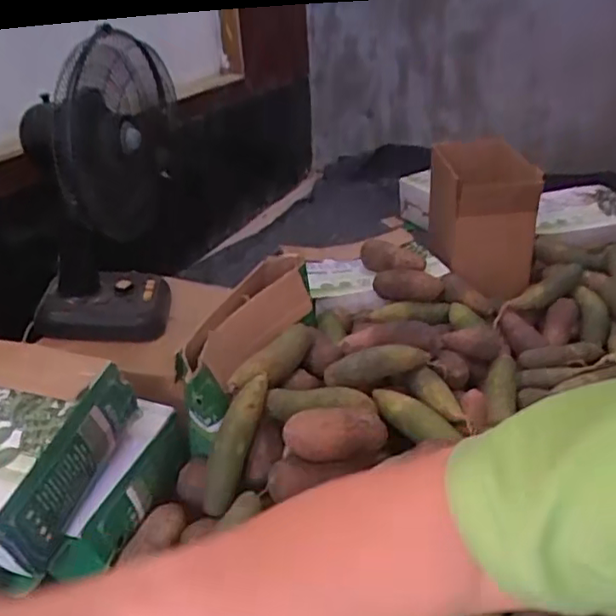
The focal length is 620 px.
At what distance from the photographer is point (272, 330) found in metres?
1.239

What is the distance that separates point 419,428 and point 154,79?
77.9cm

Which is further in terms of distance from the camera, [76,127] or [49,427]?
[76,127]

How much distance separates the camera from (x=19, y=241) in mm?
1380

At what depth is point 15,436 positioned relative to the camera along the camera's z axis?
31.70 inches

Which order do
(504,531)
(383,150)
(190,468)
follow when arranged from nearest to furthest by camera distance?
(504,531)
(190,468)
(383,150)

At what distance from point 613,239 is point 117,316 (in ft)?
4.231

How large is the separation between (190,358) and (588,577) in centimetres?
77.5

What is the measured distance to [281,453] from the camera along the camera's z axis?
0.980 metres

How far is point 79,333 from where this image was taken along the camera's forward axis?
123.4cm

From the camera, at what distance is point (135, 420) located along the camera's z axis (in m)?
1.003

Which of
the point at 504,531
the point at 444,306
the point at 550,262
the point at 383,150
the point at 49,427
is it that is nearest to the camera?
the point at 504,531

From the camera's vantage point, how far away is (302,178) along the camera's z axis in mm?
2332

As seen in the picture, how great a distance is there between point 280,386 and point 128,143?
47.7 cm

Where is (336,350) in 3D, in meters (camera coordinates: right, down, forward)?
(0.052, 0.077, 1.133)

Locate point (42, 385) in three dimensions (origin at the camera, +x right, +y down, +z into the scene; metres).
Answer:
(-0.401, 0.116, 0.940)

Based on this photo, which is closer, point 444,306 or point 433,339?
point 433,339

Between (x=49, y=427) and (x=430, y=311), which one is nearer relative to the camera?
(x=49, y=427)

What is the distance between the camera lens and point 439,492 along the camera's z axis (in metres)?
0.303

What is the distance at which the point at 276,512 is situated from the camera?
290 millimetres

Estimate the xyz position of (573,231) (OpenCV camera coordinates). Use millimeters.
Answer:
(707, -205, 1659)

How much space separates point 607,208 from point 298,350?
1.212 m

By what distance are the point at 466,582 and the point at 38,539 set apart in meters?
0.654
